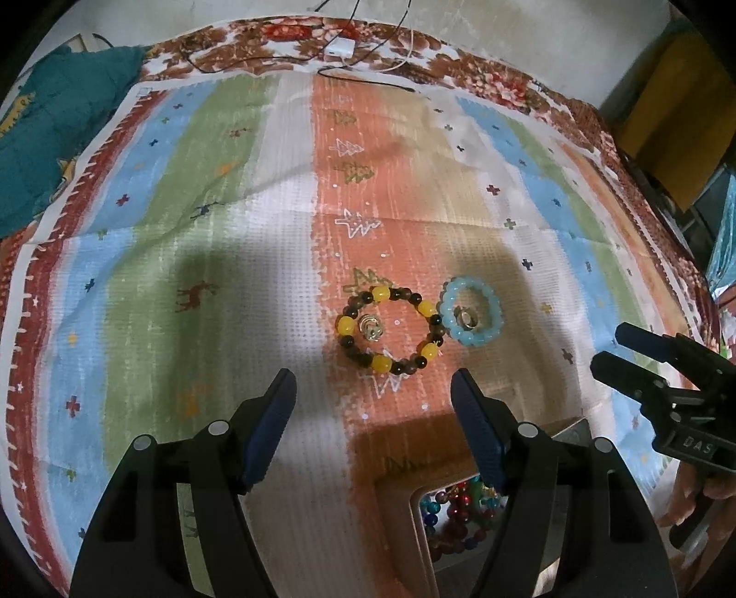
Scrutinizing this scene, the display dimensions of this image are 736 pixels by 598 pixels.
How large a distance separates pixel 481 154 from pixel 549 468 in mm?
448

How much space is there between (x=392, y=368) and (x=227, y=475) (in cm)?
15.4

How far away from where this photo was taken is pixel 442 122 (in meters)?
0.41

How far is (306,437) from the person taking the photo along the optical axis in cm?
16.3

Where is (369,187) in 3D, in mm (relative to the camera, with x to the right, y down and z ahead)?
(-4, -121, 277)

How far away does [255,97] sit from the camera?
1.080ft

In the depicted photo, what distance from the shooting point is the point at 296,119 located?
0.31 meters

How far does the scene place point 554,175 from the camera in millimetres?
442

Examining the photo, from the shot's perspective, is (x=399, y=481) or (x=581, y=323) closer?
(x=399, y=481)

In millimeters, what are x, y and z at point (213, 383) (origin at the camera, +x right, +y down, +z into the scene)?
(-108, 54, 164)

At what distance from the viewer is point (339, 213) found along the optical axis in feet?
0.84

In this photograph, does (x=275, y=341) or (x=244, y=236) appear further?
(x=244, y=236)

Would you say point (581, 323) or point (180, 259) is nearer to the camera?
point (180, 259)

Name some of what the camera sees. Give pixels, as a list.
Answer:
- ring [370, 328]

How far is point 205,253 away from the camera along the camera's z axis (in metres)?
0.20

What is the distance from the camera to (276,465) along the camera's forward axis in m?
0.15

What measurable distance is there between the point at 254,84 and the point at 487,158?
0.42m

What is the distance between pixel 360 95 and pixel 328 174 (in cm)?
24.8
